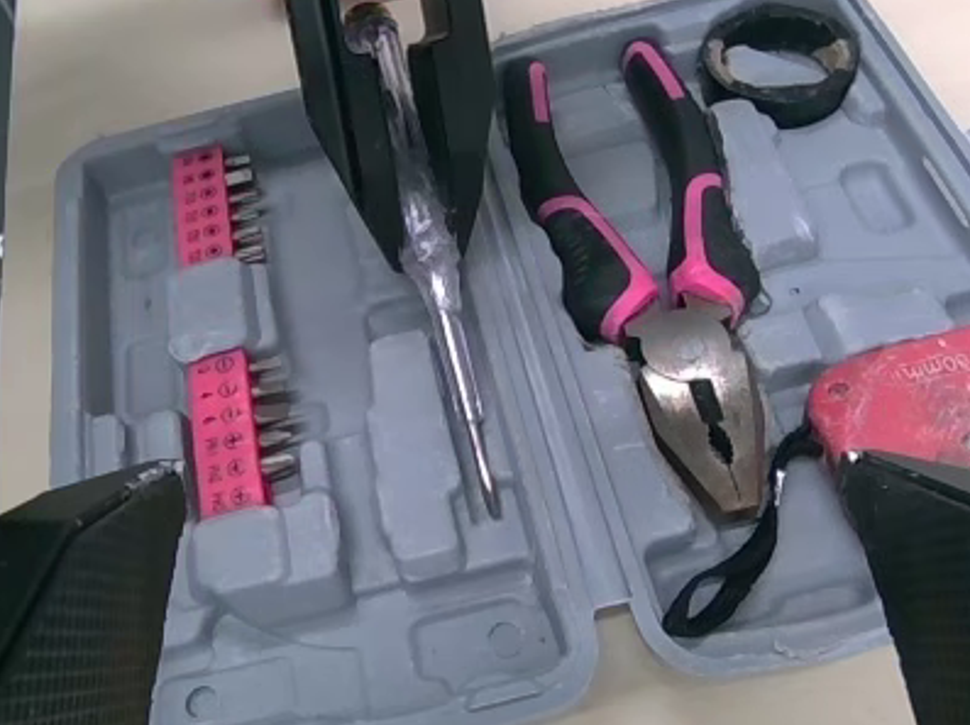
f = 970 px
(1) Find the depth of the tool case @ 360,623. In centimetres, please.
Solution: 21.6 centimetres
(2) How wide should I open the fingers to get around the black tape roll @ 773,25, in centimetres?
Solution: 4.4 centimetres
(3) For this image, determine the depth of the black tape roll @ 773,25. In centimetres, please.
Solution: 28.6 centimetres
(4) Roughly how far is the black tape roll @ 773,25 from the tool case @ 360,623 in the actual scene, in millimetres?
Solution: 213 millimetres
